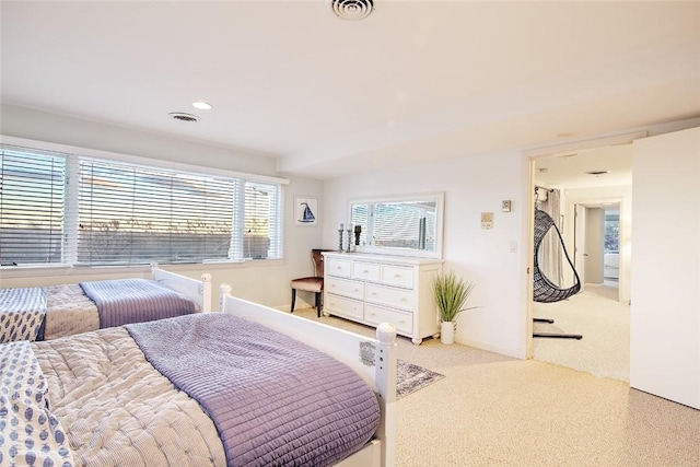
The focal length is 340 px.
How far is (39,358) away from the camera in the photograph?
53.6 inches

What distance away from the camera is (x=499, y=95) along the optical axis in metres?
2.54

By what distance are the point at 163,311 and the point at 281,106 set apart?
6.15 feet

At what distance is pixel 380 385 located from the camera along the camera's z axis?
4.24ft

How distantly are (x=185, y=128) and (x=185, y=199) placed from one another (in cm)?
86

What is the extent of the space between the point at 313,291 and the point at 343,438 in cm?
378

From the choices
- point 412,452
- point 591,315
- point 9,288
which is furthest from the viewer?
point 591,315

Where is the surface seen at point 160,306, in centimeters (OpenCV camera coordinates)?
(-141, 55, 257)

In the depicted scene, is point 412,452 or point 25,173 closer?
point 412,452

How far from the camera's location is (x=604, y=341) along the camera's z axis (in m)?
3.90

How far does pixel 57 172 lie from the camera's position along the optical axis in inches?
127

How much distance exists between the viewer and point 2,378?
41.4 inches

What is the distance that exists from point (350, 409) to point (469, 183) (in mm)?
3141

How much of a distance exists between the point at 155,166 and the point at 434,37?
3227 mm

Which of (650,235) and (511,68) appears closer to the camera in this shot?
(511,68)

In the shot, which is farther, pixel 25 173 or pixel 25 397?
pixel 25 173

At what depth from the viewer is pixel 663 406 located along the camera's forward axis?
241 cm

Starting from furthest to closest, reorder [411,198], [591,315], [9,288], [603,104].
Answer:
[591,315]
[411,198]
[9,288]
[603,104]

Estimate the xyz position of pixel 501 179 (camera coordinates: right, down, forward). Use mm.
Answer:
(1541, -545, 3508)

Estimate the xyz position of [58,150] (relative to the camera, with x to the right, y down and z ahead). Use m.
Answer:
(-2.67, -0.76, 3.16)

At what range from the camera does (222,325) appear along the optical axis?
1836mm

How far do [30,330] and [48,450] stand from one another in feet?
5.87

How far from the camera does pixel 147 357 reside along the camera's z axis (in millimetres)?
1406
